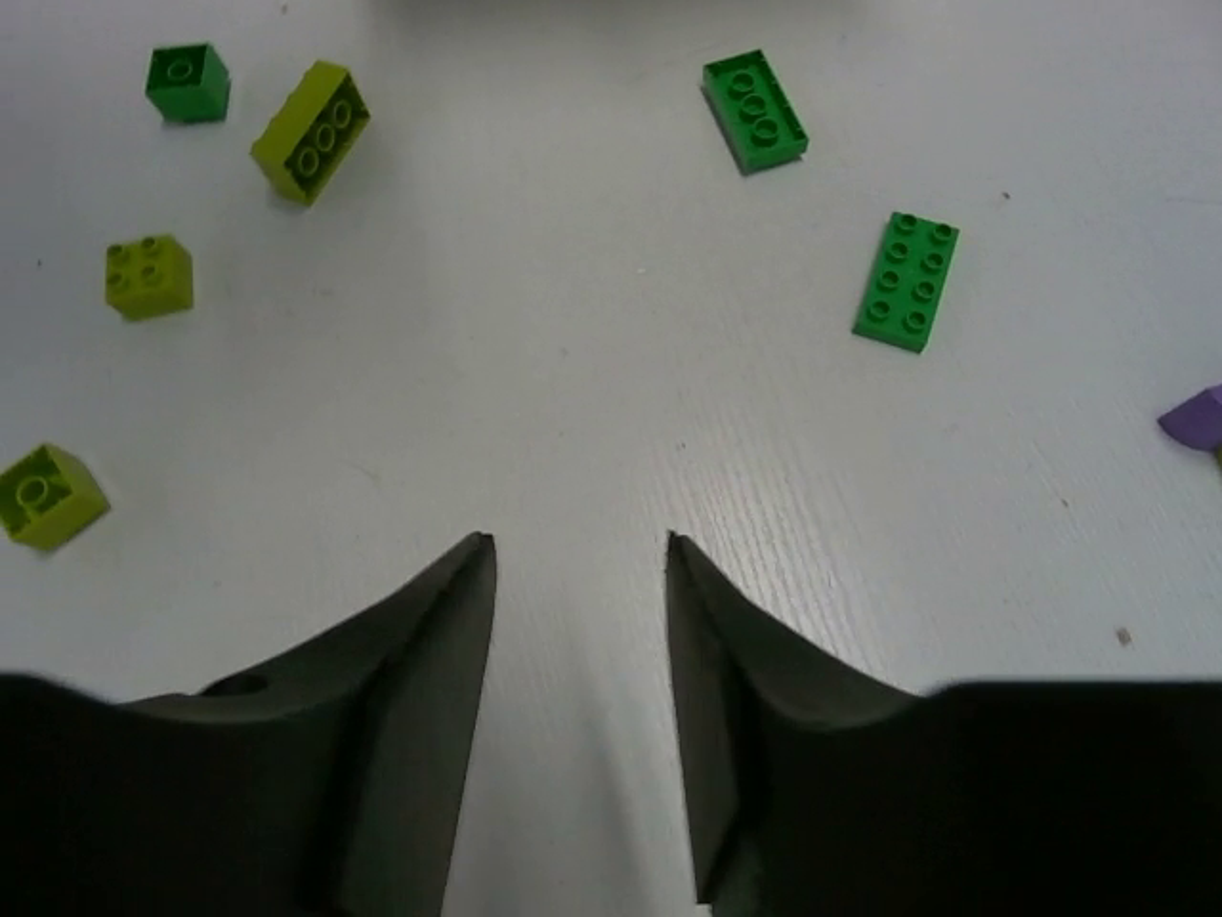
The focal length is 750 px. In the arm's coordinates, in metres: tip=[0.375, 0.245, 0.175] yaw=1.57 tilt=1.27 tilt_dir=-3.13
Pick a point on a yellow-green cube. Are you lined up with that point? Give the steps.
Yellow-green cube: pixel (146, 276)
Spot straight below the gripper: (609, 658)
Offset right in the picture ≈ -0.220 m
Offset up in the picture ≈ 0.173 m
Picture right, in the arm's axes = (cos(yaw), sin(yaw)) = (cos(1.57), sin(1.57)) = (0.001, 1.000)
Picture up, in the arm's axes = (-sin(yaw), cos(yaw)) = (-1.000, 0.001)
Move = offset right · picture right + offset up · picture up = -0.220 · (0.001, 1.000) + 0.173 · (-1.000, 0.001) = (-0.173, -0.220) m
Target = tip + move = (0.375, 0.245) + (-0.173, -0.220) = (0.202, 0.025) m
Distance to move = √((-0.173)² + (-0.220)²) = 0.280 m
Lined up (within 0.02 m)? 0.280 ≥ 0.02, so no
